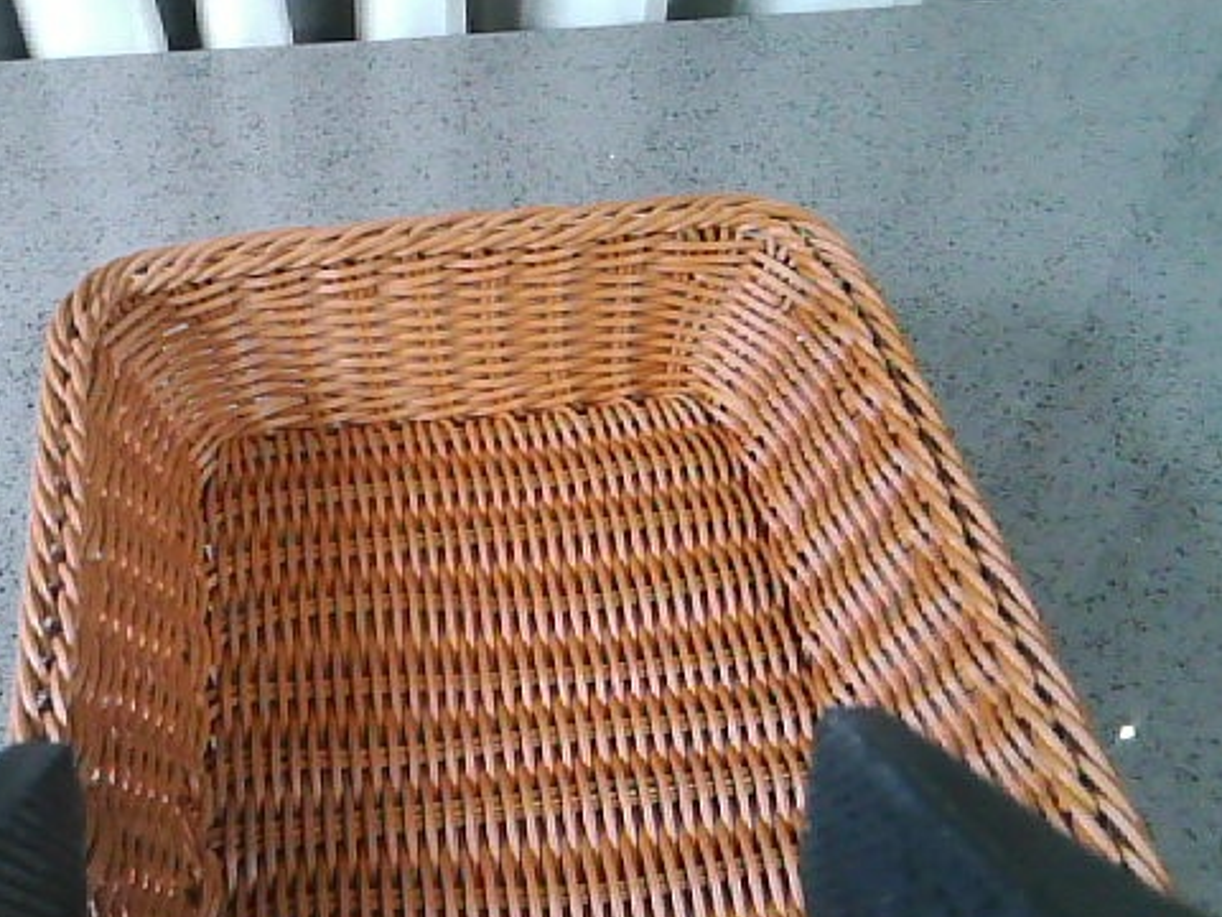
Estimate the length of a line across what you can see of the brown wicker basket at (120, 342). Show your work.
Physical size ≈ 24.5 cm
Opposite edges: (19, 673), (1062, 673)
Apparent size = 1062 − 19 = 1043 px
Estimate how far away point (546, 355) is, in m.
0.409
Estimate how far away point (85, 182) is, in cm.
50.3
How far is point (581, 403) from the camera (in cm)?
41.8
